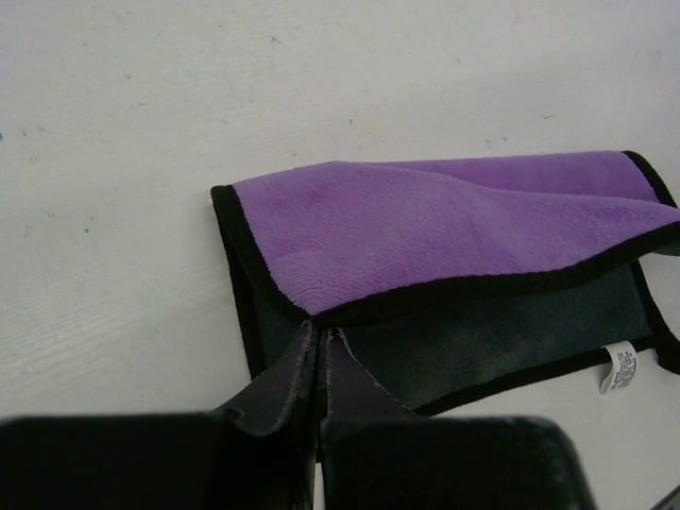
Input: How far does the surface at (413, 53) lie from the point of view of this shot in millimetres?
Output: Approximately 287 mm.
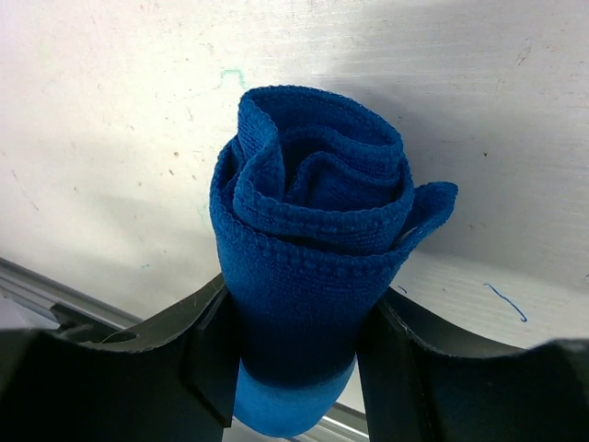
Input: How far does the surface at (198, 354) lie from the point of view of this shot in millimetres?
Output: Approximately 78 mm.
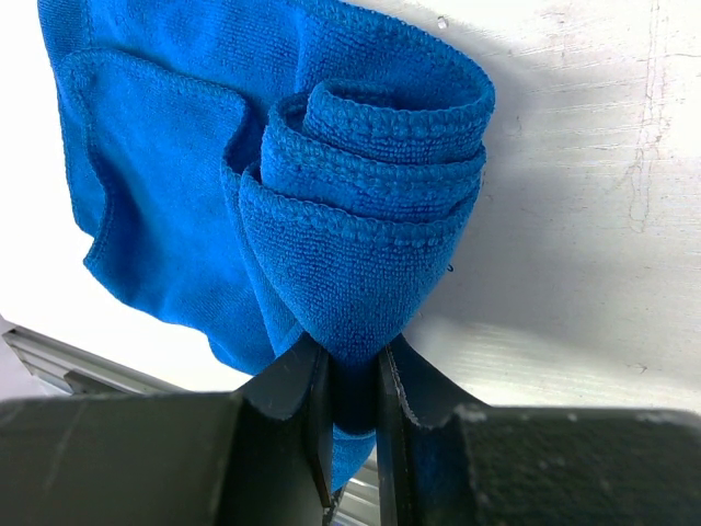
Input: How far does the surface at (167, 99) lie from the point of view of this shot in millimetres?
Output: Approximately 159 mm.
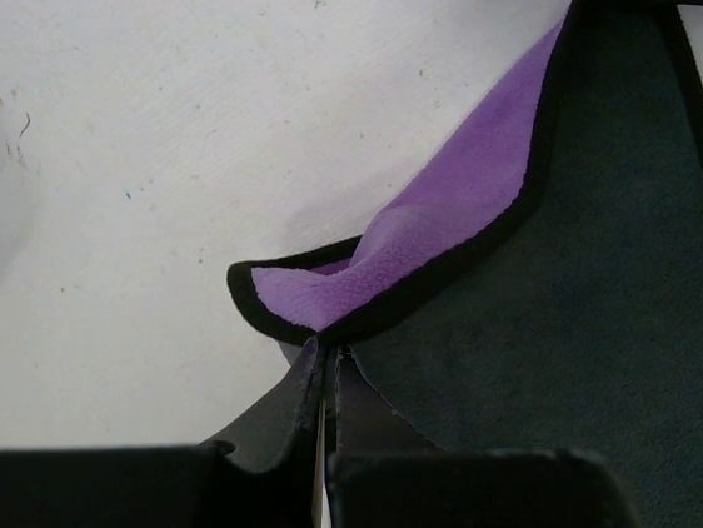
Input: How far does the surface at (242, 194) lie from the point of view of this shot in millimetres?
Output: Approximately 280 mm.
